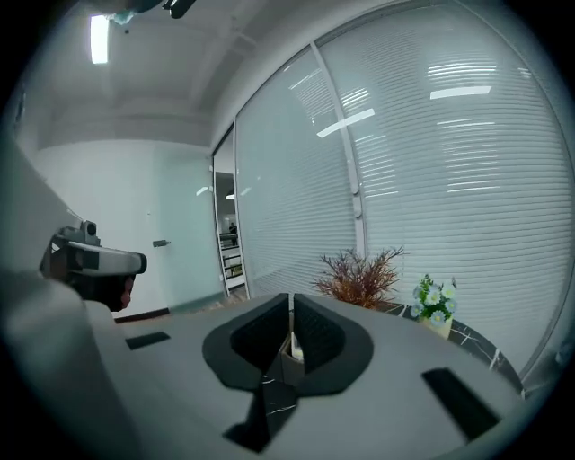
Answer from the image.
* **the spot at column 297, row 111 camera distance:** 68.6 centimeters.
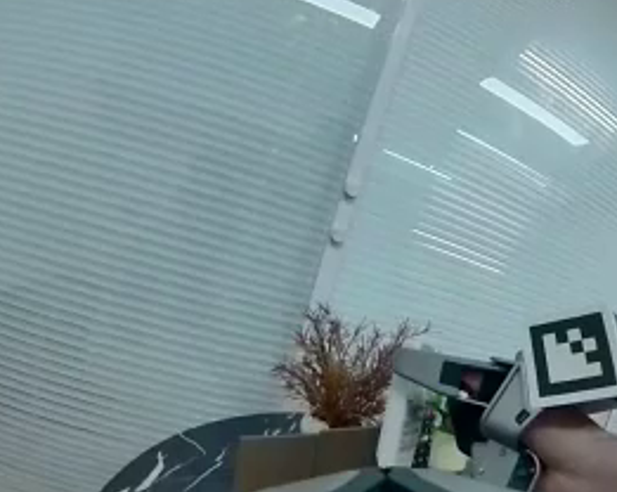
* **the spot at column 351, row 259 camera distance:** 73.6 centimeters.
